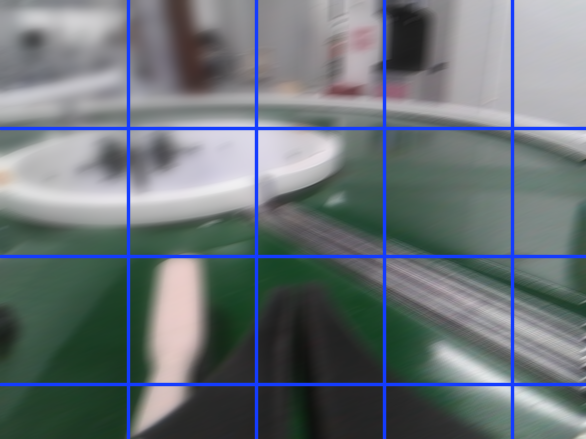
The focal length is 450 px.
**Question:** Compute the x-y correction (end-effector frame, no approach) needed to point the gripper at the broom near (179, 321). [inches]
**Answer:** Adjust 3.1 inches to the left and 4.8 inches down.

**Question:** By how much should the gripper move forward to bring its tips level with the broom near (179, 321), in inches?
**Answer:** 6.7 inches or so.

